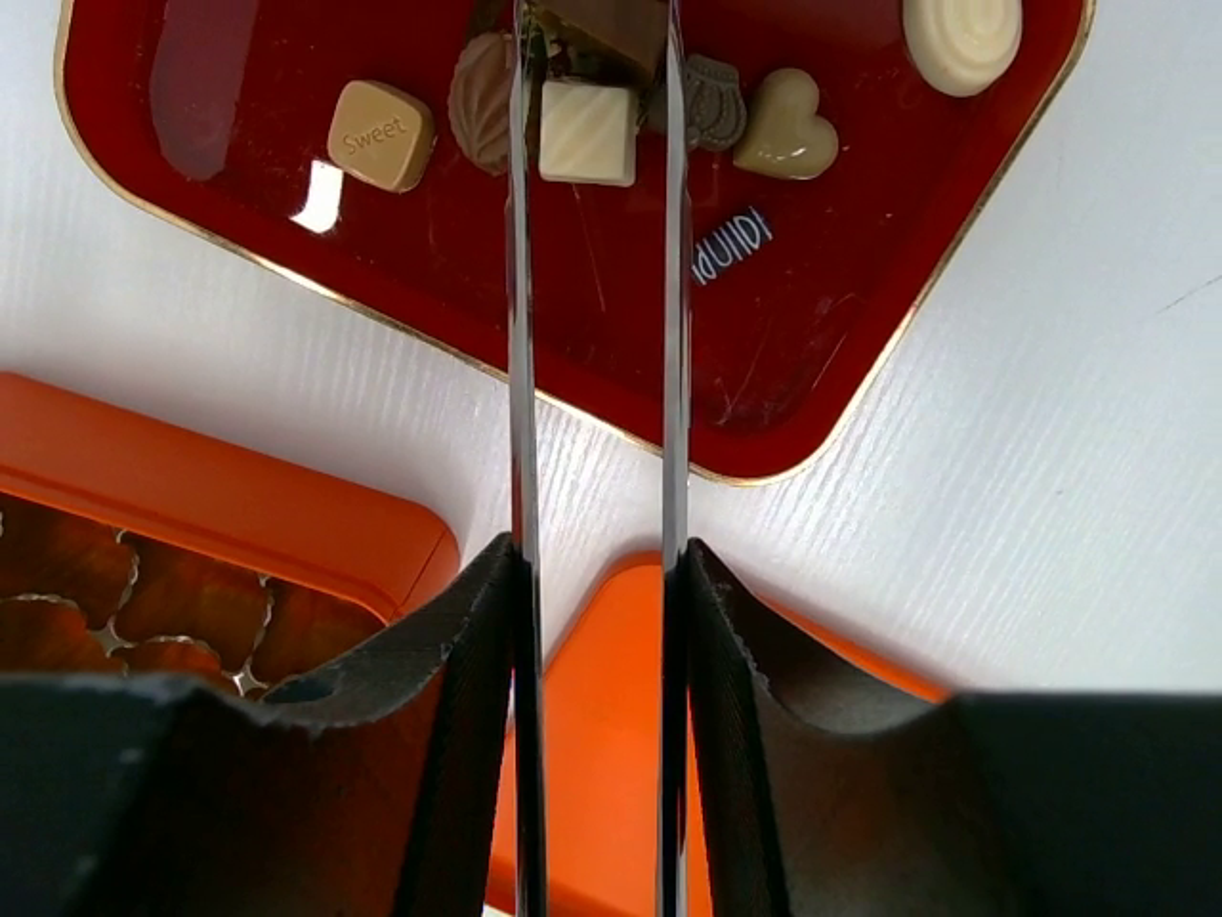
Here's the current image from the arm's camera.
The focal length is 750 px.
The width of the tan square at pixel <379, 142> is 2.7cm.
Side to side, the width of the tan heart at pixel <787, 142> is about 2.5cm.
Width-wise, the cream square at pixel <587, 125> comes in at 2.5cm.
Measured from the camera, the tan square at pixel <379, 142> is 20.6cm away.
